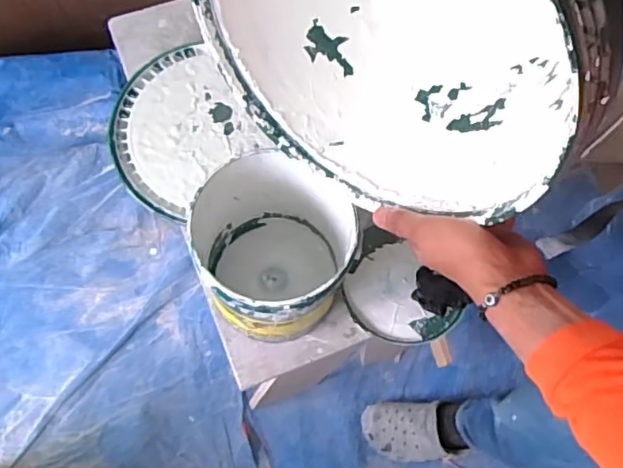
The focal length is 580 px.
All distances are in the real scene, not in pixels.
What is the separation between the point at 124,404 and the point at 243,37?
927 millimetres

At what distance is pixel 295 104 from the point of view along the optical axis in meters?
0.539

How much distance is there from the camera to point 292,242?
77.7cm

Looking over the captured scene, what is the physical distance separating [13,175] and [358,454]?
3.161 feet

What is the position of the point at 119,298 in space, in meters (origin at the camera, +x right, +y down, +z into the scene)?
(-0.417, 0.140, 1.270)

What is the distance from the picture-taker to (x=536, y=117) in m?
0.488

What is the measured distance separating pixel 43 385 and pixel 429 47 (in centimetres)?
104.1

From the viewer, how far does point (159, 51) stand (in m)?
0.880

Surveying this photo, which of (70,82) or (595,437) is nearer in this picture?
(595,437)

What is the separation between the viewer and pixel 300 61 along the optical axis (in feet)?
1.789

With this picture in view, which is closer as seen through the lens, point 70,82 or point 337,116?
point 337,116

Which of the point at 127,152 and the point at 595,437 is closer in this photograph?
the point at 595,437

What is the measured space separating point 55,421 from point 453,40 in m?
1.059

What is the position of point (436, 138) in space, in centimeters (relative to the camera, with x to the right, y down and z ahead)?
(11.6, -8.9, 54.2)

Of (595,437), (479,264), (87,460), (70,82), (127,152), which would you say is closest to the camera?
(595,437)

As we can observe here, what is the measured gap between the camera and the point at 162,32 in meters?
0.888

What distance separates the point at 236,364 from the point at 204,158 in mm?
282

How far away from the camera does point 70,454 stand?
1.166 meters

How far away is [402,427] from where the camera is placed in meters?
1.161

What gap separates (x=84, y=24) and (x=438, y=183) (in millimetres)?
1176

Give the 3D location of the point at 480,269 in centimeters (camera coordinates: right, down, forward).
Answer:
(12.3, 2.6, 42.2)

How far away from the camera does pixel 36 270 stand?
1258 millimetres

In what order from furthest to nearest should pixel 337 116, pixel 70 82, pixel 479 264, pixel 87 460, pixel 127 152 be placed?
pixel 70 82, pixel 87 460, pixel 127 152, pixel 337 116, pixel 479 264
